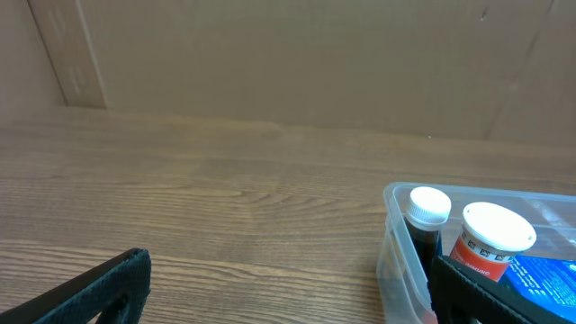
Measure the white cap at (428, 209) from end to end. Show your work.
True span: about 3.3 cm
Edge pixels: (424, 229), (433, 188)
Apparent span = sqrt((433 - 424)^2 + (229 - 188)^2) = 42 px
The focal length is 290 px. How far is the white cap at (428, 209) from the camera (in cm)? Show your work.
Depth = focal length * true span / apparent span = 290 * 3.3 / 42 = 22.8 cm
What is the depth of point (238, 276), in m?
0.282
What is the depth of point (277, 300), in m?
0.264
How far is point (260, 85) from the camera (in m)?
0.571
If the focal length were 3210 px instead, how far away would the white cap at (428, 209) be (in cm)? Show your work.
Depth = focal length * true span / apparent span = 3210 * 3.3 / 42 = 252.2 cm
